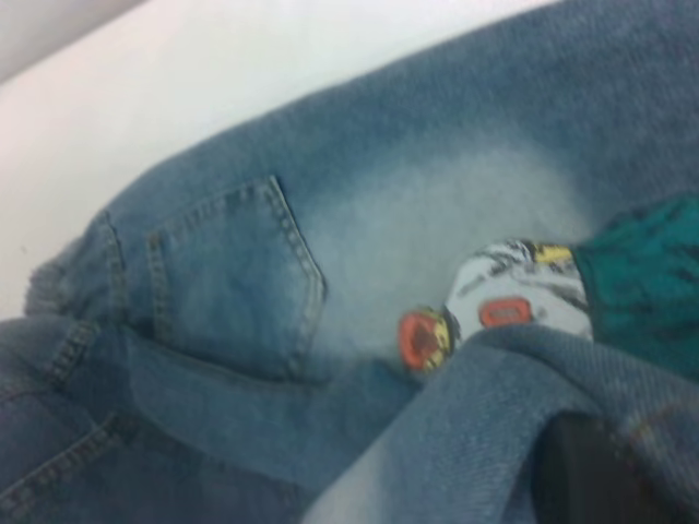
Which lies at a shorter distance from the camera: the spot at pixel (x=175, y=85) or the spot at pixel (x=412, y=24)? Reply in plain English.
Comparing the spot at pixel (x=175, y=85) with the spot at pixel (x=412, y=24), the nearer to the camera is the spot at pixel (x=412, y=24).
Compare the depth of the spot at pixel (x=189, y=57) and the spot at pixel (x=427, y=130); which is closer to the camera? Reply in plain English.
In this photo, of the spot at pixel (x=189, y=57) and the spot at pixel (x=427, y=130), the one closer to the camera is the spot at pixel (x=427, y=130).
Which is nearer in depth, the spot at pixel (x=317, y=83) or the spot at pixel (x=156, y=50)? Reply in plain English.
Comparing the spot at pixel (x=317, y=83) and the spot at pixel (x=156, y=50), the smaller distance from the camera belongs to the spot at pixel (x=317, y=83).
